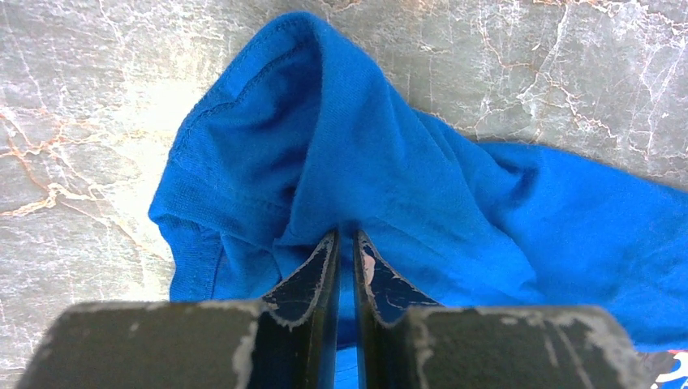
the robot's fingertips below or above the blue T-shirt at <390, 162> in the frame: Below.
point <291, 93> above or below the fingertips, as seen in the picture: Above.
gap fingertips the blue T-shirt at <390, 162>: 4.0 centimetres.
